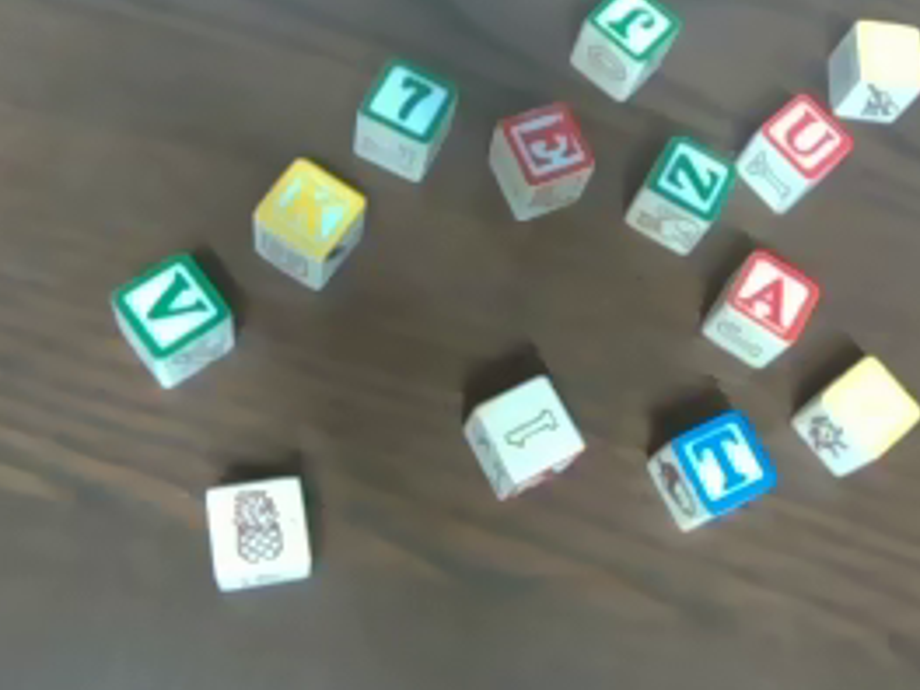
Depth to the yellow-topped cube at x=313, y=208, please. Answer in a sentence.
Measured from the camera, the yellow-topped cube at x=313, y=208 is 16.1 inches away.

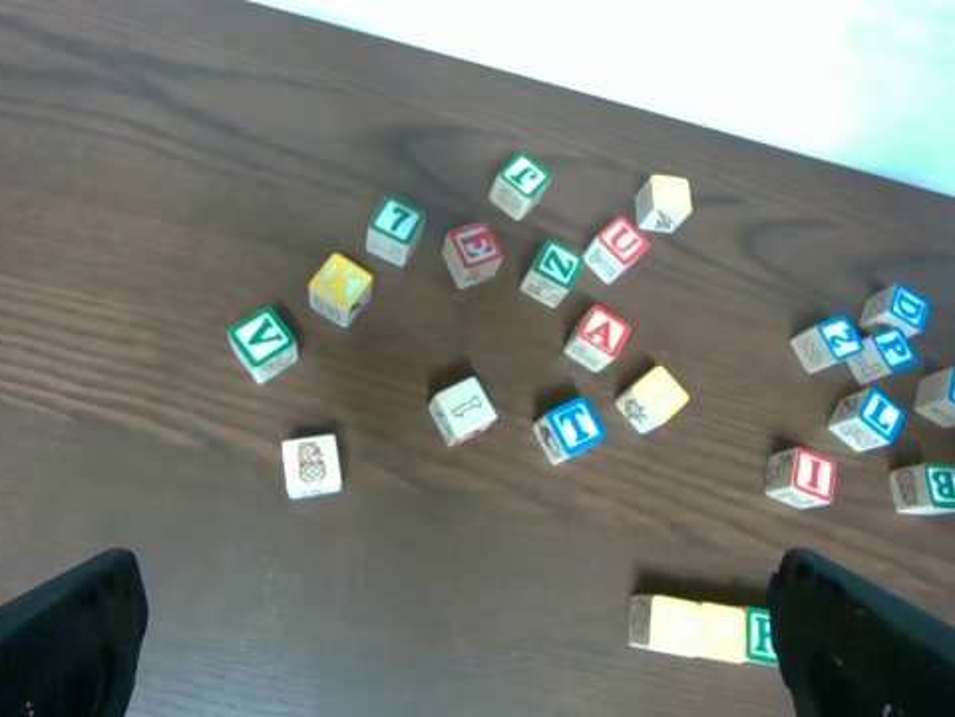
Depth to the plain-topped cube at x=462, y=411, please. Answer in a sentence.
Measured from the camera, the plain-topped cube at x=462, y=411 is 15.5 inches away.

